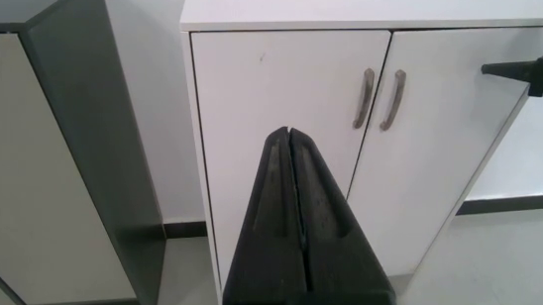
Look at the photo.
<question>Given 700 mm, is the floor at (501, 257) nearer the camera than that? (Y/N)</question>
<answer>N.</answer>
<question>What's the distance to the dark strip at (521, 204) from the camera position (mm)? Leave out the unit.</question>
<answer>1123</answer>
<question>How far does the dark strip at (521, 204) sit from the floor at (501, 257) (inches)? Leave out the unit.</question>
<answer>9.7</answer>
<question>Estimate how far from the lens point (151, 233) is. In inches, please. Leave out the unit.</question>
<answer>32.8</answer>
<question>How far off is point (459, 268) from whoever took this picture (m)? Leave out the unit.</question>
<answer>0.965</answer>
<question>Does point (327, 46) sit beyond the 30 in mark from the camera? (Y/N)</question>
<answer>N.</answer>
